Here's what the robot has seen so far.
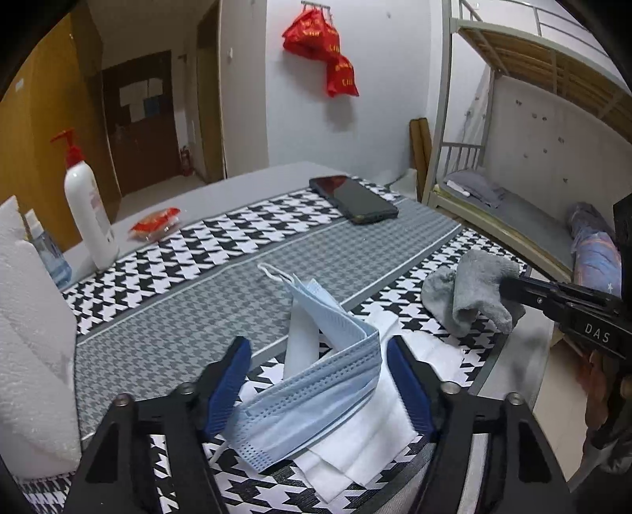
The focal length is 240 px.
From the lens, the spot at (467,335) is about 17.7 centimetres away.
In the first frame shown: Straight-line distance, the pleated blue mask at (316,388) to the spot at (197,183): 320.3 centimetres.
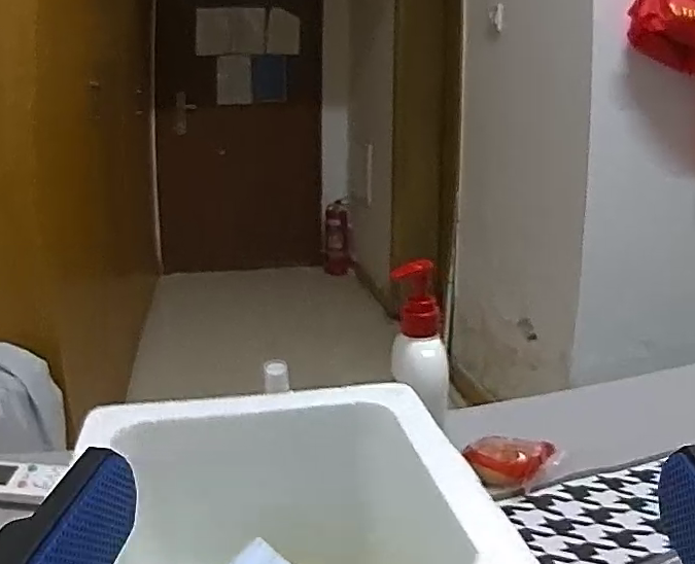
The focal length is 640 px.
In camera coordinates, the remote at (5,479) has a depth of 47.9 centimetres.
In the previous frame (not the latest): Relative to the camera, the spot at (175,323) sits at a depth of 18.4 centimetres.
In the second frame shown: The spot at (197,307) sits 333.9 centimetres from the camera.
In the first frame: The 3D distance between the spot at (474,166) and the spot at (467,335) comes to 200.9 centimetres.
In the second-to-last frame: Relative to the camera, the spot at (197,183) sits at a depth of 265.5 centimetres.
